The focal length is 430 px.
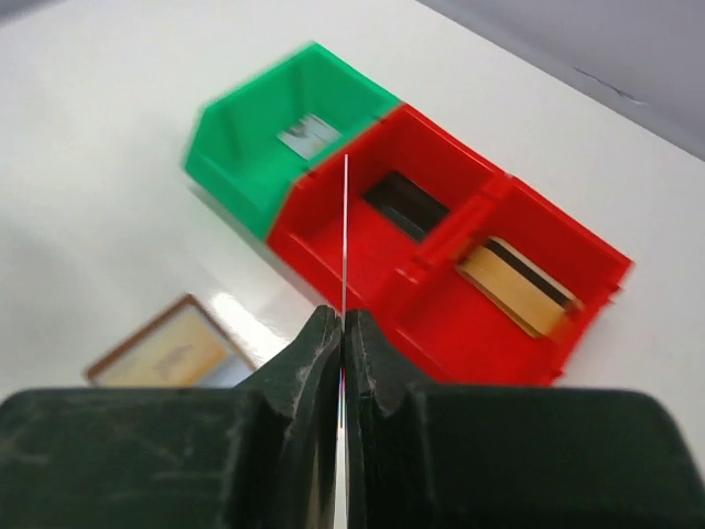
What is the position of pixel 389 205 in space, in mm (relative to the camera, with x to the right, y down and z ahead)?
(40, -56, 433)

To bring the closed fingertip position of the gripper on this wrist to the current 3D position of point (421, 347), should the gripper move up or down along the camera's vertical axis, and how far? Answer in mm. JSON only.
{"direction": "down", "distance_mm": 46}

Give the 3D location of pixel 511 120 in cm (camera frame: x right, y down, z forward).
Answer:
(19.2, -16.6, 50.9)

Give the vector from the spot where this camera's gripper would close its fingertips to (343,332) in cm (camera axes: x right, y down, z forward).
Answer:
(0.1, 0.1, -2.9)

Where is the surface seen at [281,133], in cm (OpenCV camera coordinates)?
(-7.4, -13.9, 47.2)

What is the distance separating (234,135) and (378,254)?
0.604 feet

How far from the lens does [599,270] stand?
0.35 meters

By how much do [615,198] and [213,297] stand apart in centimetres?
42.4

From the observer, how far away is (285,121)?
0.47 meters

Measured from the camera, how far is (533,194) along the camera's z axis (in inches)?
13.99

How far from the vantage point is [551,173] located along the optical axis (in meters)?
0.47

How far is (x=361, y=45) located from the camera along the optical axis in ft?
1.84

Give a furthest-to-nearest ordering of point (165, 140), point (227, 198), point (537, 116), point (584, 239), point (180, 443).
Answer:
point (537, 116)
point (165, 140)
point (227, 198)
point (584, 239)
point (180, 443)

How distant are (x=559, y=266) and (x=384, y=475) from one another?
381 mm

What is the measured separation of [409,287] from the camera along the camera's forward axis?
31.7 cm

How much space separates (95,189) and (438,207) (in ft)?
1.13

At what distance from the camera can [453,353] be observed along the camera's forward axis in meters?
0.37

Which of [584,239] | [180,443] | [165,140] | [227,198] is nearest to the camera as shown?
[180,443]

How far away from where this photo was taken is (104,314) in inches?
14.54

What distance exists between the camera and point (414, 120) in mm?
393

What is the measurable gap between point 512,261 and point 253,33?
43.4cm

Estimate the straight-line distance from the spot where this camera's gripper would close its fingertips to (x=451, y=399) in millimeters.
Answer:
118

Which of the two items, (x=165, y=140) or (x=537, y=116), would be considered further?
(x=537, y=116)

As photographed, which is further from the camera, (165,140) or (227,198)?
(165,140)

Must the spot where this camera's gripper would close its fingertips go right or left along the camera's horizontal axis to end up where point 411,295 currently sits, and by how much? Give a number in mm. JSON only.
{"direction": "right", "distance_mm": 48}

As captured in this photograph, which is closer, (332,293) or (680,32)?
(332,293)

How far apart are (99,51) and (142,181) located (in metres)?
0.22
